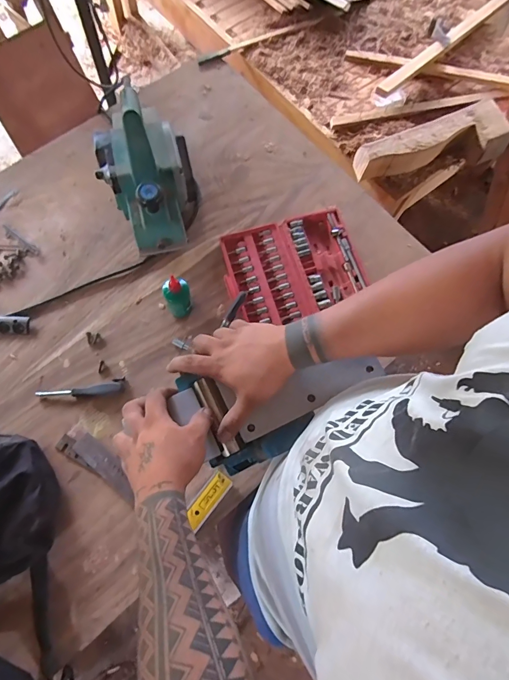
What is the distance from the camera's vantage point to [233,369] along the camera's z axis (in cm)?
45.0

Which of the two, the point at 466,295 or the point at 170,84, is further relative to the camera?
the point at 170,84

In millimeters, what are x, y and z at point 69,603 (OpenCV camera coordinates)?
(-283, 404, 516)

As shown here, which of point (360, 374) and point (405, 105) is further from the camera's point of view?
point (405, 105)

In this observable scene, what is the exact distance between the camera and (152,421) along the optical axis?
419mm

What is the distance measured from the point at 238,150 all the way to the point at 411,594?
33.90 inches

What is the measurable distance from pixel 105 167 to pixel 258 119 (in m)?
0.379

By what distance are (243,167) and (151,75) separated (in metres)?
1.606

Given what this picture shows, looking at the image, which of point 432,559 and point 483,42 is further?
point 483,42

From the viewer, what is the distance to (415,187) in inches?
48.75

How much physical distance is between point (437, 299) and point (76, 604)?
0.646 metres

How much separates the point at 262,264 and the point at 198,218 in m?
0.169

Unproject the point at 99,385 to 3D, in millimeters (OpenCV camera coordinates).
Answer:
(-274, 81, 619)

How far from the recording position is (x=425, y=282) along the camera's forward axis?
1.270ft

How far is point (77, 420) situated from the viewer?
60.7 cm

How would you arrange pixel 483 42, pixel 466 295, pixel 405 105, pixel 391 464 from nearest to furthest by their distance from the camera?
1. pixel 391 464
2. pixel 466 295
3. pixel 405 105
4. pixel 483 42

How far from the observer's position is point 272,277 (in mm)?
714

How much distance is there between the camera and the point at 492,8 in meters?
1.645

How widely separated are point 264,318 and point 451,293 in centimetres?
35.4

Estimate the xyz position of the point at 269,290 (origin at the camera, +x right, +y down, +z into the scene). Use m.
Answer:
(0.027, -0.093, 0.706)

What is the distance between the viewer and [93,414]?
612 mm

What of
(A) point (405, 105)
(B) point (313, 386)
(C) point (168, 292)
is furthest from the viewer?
(A) point (405, 105)

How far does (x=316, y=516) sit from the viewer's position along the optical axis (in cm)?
28.2
